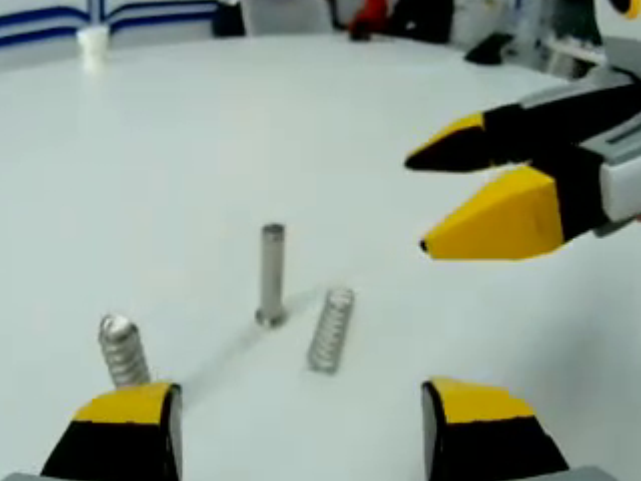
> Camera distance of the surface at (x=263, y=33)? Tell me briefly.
In camera coordinates, the surface at (x=263, y=33) has a depth of 1283 millimeters.
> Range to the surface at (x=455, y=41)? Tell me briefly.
In camera coordinates, the surface at (x=455, y=41) has a depth of 2086 millimeters.
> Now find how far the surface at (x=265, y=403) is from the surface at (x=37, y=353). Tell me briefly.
The real-world distance between the surface at (x=37, y=353) and the surface at (x=265, y=403) is approximately 120 millimeters.
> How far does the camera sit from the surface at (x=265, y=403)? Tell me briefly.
The surface at (x=265, y=403) appears at a camera distance of 181 millimeters.
